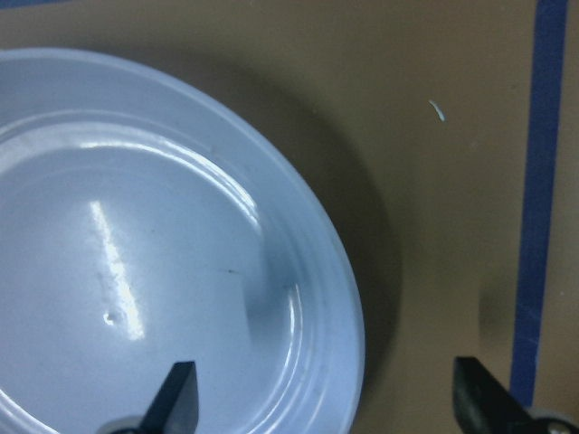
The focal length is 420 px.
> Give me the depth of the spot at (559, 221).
Approximately 15 cm
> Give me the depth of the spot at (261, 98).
Approximately 15 cm
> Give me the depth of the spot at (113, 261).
Approximately 16 cm
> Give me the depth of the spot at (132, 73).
Approximately 13 cm
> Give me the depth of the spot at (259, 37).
Approximately 14 cm
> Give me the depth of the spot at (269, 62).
Approximately 14 cm
